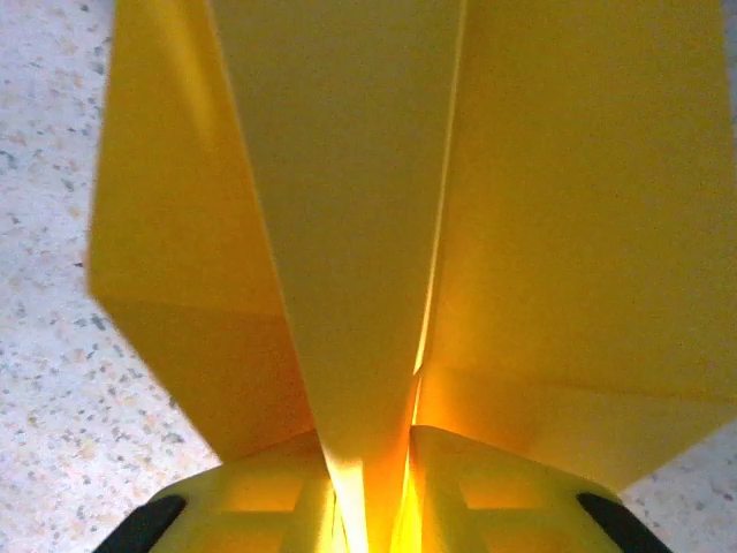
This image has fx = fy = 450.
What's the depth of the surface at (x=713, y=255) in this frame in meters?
About 0.076 m
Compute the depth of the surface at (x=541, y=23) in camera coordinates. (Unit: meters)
About 0.070 m
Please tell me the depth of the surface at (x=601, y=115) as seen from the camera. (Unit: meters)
About 0.072 m
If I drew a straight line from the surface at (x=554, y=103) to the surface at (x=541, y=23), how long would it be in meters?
About 0.012 m
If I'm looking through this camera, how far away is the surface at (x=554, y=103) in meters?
About 0.073 m
